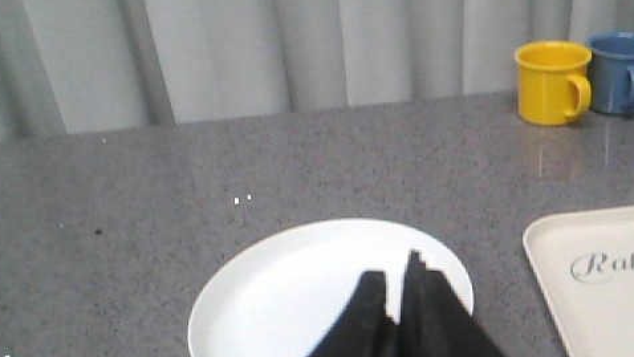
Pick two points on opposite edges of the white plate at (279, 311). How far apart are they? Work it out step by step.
Real size ~ 18.5 cm
Edges: (190, 352), (443, 243)
Apparent size = sqrt((443 - 190)**2 + (352 - 243)**2) = 275 px
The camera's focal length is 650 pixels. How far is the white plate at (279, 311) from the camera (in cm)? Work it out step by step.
Depth = focal length * real size / apparent size = 650 * 18.5 / 275 = 43.7 cm
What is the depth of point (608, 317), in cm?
42.2
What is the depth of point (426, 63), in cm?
74.1
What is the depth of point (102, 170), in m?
0.657
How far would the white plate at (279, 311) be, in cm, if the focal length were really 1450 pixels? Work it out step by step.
Depth = focal length * real size / apparent size = 1450 * 18.5 / 275 = 97.5 cm
